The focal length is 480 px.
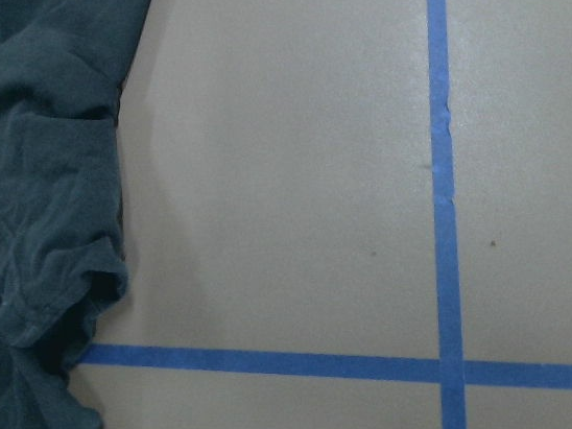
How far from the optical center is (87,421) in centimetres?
22.0

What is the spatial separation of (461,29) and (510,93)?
4.6 cm

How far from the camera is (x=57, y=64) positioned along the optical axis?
0.878ft

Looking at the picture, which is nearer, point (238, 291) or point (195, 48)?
point (238, 291)

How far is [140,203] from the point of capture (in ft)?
0.854

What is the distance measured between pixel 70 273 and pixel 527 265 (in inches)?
7.94

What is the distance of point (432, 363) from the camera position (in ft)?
0.697

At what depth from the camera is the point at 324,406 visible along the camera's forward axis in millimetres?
216

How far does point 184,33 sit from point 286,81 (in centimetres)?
7.5

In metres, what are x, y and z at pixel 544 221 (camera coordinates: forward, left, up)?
(0.221, -0.119, -0.003)

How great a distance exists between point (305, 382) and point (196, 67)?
183mm

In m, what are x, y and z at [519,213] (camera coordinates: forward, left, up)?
(0.224, -0.109, 0.001)

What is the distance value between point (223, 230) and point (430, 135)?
116mm

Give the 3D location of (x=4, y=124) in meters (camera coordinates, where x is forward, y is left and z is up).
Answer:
(0.276, 0.160, 0.051)

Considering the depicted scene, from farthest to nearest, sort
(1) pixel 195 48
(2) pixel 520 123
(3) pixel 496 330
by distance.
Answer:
(1) pixel 195 48 → (2) pixel 520 123 → (3) pixel 496 330

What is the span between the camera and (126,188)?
0.867 ft

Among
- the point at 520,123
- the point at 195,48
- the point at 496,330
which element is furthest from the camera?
the point at 195,48

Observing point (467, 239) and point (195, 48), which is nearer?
point (467, 239)

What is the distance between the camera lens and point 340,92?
0.259m

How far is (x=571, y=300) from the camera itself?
20.9 cm

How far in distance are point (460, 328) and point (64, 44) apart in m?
0.265

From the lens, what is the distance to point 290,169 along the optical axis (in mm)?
251

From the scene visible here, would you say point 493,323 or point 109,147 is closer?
point 493,323
